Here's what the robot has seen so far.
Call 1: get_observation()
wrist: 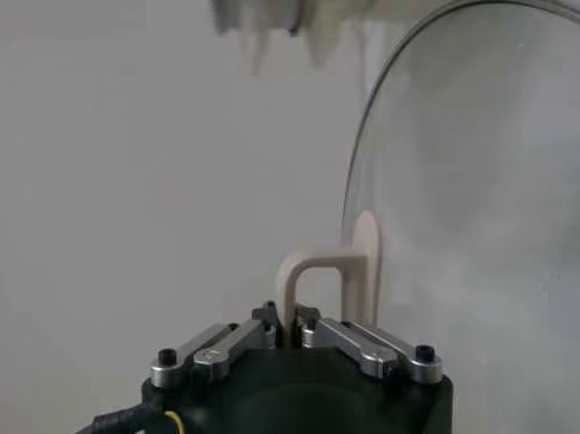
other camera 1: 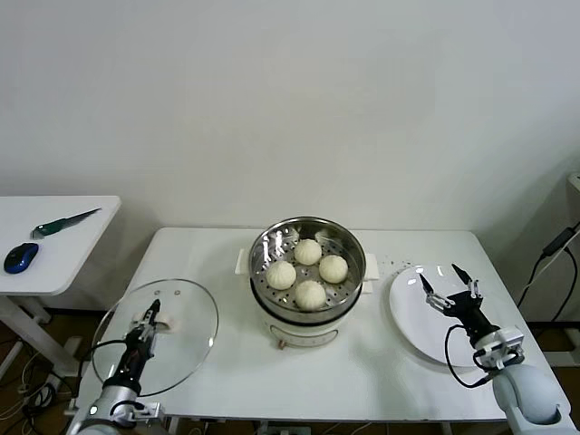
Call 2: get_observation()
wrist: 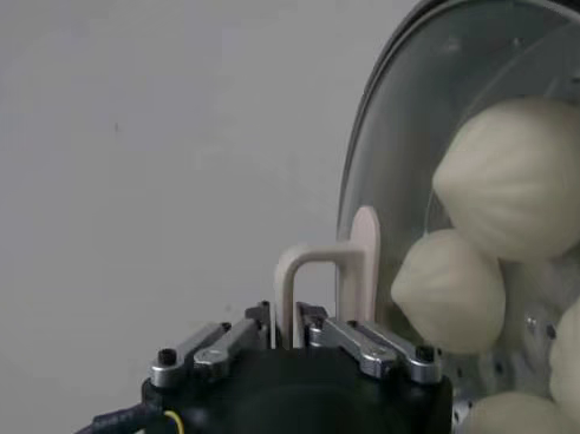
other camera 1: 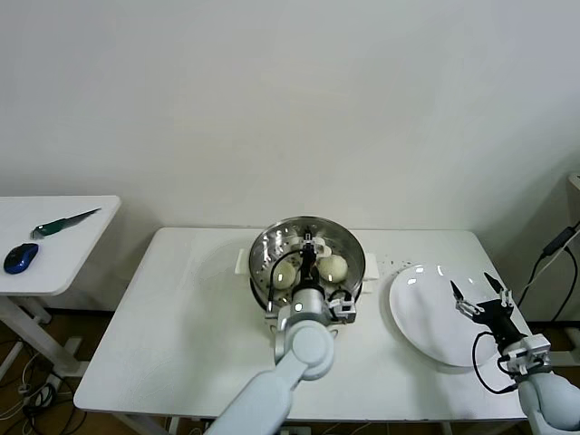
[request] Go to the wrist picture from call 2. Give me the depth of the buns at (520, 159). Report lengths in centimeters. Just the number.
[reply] 18.1
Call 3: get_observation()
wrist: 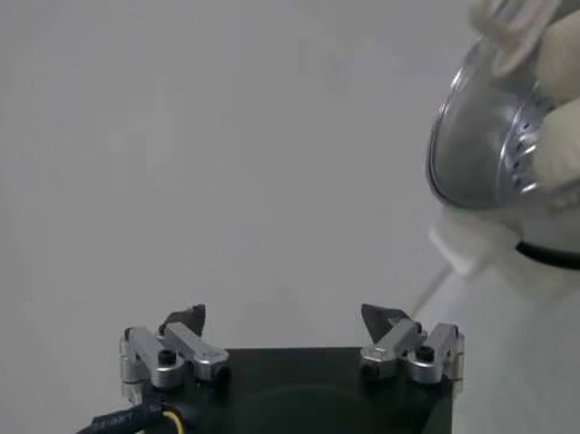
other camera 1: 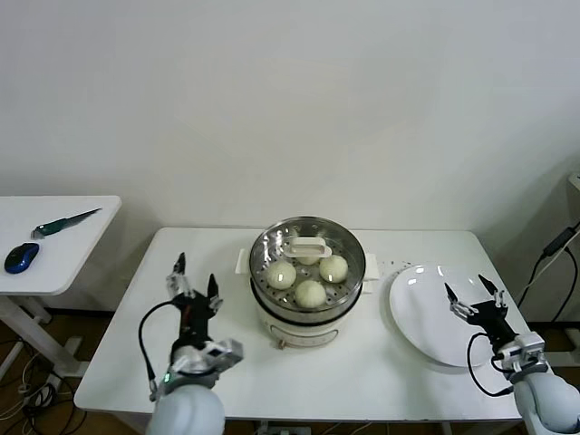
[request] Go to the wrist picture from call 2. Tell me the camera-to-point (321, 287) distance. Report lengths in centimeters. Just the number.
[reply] 50.5
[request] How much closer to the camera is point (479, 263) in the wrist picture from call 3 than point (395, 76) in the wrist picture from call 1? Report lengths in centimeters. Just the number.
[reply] 23.3
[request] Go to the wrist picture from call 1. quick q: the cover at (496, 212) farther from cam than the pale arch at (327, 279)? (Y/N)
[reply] N
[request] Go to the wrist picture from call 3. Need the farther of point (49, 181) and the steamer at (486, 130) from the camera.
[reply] point (49, 181)
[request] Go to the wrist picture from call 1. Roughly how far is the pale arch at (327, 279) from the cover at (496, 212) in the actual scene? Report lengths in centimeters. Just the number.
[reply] 36.6
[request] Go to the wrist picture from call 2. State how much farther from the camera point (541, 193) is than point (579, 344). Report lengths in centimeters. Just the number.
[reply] 3.7
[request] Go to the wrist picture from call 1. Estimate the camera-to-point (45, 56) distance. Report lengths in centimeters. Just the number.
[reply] 57.9
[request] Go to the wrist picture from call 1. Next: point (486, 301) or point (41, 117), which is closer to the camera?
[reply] point (486, 301)
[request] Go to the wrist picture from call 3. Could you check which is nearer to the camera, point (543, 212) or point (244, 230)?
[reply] point (543, 212)
